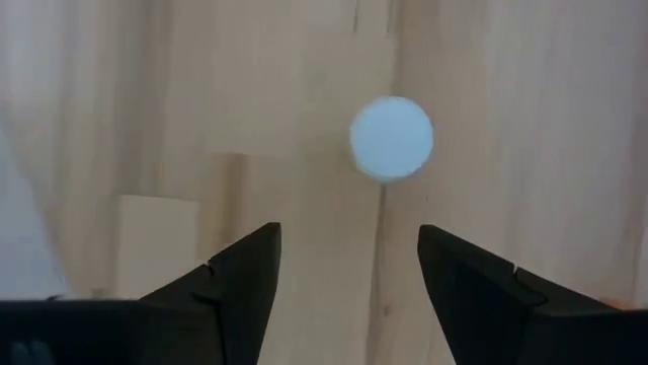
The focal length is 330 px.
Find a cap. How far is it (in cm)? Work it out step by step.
Location: (391, 137)
Edge pixels: (382, 96), (400, 178)
Span in the image = √((400 − 382)² + (178 − 96)²) = 84 px
Physical span ≈ 2.8 cm
Depth = focal length × physical span ÷ span in the image = 330 × 2.8 ÷ 84 = 11.0 cm
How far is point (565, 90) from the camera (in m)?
0.172
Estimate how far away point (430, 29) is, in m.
0.168
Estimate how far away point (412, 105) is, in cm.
10.8
